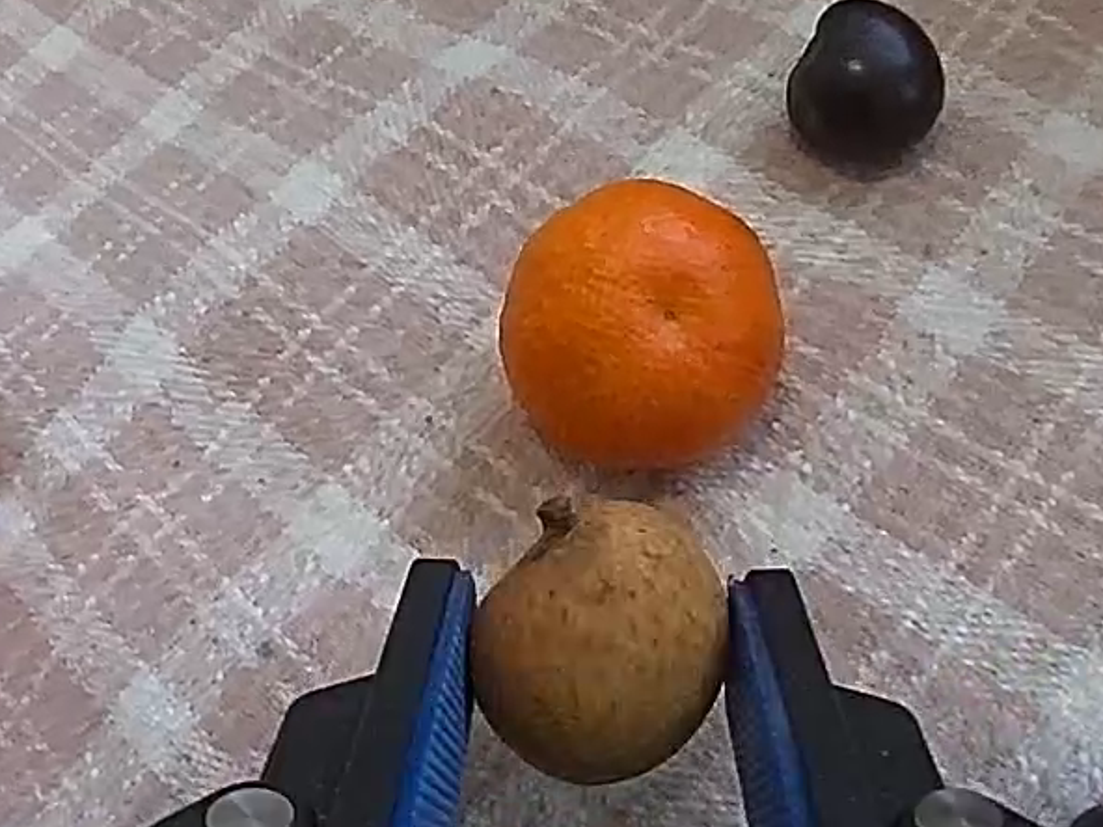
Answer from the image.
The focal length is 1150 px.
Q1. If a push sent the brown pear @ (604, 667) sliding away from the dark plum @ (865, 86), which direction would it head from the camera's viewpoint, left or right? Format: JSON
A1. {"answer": "left"}

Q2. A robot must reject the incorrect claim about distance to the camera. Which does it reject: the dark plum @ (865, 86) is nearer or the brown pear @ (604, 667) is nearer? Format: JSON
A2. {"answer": "the dark plum is nearer"}

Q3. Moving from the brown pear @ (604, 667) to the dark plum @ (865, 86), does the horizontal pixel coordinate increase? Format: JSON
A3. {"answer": "yes"}

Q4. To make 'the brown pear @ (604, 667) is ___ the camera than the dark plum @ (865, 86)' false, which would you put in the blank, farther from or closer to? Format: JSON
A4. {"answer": "farther from"}

